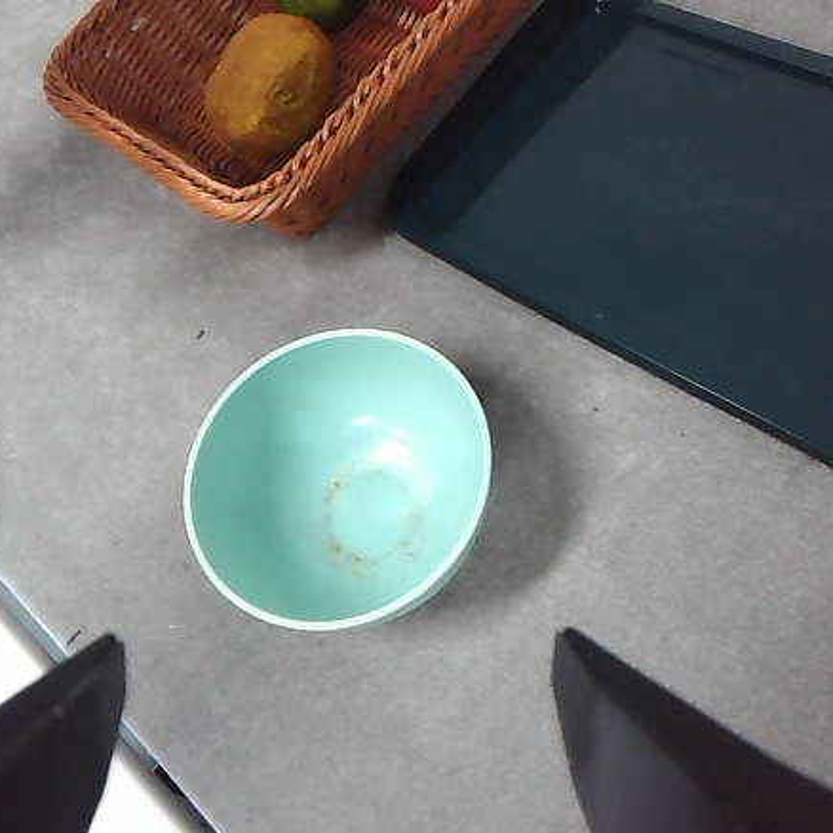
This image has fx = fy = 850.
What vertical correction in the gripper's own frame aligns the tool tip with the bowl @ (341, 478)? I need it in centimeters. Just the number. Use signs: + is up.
-7.4
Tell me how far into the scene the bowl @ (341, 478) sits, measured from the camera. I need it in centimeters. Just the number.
37.6
